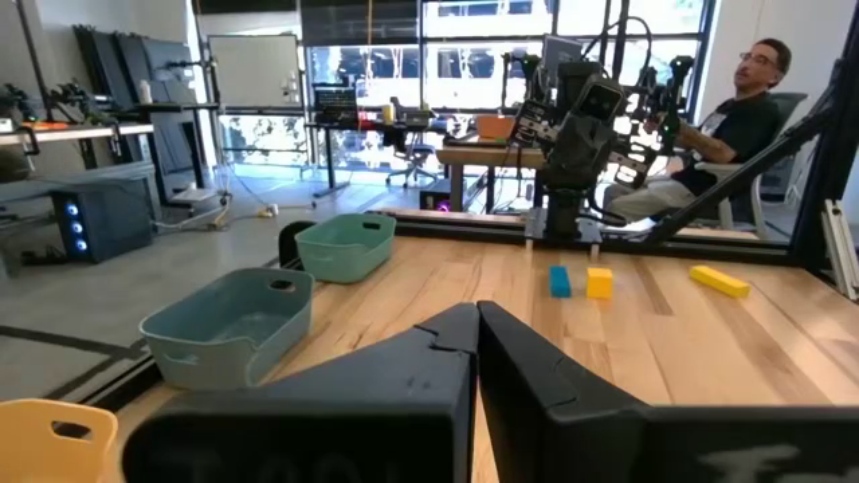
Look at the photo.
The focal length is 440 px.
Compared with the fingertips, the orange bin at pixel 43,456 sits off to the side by 262 mm to the left.
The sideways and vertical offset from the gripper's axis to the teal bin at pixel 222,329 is 237 mm to the left and 185 mm down.
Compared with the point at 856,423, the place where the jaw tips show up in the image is higher.
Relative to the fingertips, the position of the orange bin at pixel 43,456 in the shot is lower.
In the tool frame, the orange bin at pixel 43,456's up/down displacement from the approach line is 167 mm down.
